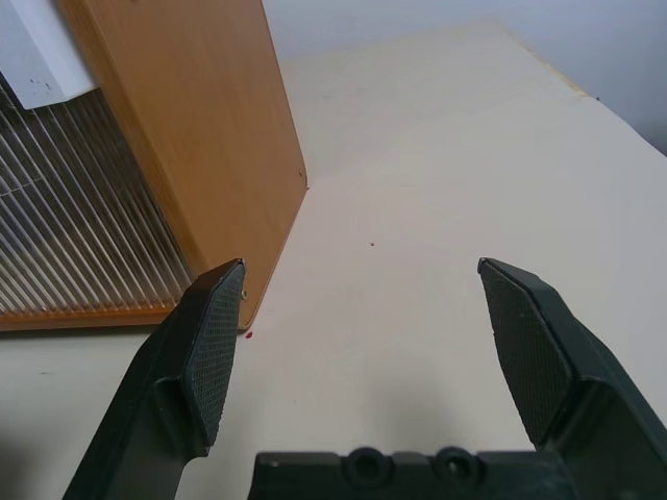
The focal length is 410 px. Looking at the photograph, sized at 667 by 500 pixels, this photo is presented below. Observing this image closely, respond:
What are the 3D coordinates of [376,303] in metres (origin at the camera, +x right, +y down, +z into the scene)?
(0.026, 0.029, 0.219)

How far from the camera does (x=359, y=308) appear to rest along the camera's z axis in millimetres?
219

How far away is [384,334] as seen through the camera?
202mm

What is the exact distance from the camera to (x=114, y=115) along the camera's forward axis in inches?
5.83

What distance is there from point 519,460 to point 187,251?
14.8cm

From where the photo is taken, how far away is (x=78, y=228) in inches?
7.24

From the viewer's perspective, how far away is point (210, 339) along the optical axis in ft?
0.264

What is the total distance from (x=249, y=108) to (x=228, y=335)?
17.4 cm

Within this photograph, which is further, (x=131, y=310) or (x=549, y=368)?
(x=131, y=310)

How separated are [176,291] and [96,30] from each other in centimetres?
11.5

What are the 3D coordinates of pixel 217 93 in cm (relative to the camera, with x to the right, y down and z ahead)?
(-5.4, -7.7, 20.2)

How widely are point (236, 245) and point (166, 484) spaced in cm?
14.6

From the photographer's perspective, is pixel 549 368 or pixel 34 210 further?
pixel 34 210

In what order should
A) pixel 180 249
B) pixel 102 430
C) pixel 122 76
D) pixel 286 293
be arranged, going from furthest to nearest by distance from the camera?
pixel 286 293 → pixel 180 249 → pixel 122 76 → pixel 102 430

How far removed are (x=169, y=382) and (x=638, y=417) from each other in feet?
0.236

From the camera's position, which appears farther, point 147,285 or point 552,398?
point 147,285

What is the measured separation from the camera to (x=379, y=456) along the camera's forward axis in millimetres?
63

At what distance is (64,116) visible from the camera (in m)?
0.151

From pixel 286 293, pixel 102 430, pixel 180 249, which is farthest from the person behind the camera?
pixel 286 293

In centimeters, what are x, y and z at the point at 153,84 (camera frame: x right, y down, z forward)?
(-6.4, -6.1, 15.2)

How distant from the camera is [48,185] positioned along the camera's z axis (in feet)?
0.560

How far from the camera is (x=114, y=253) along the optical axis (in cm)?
19.1
